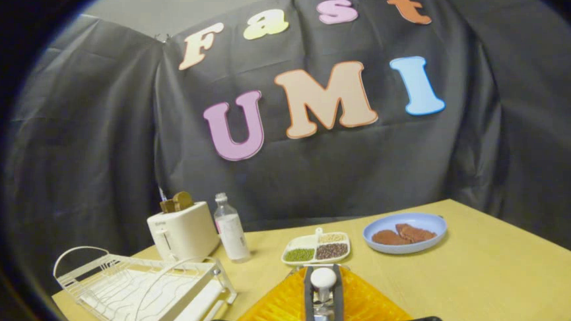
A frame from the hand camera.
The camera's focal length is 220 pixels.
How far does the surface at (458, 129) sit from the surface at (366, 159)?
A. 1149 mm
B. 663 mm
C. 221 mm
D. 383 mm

D.

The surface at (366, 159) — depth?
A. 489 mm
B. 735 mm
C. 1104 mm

B.

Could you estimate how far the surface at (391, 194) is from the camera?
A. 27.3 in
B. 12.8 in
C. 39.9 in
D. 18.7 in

A.

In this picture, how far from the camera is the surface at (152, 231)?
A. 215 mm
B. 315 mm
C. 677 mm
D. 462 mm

D.

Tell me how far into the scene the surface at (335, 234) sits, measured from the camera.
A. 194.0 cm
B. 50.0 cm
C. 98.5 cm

B.

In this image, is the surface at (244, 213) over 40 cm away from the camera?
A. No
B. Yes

B.

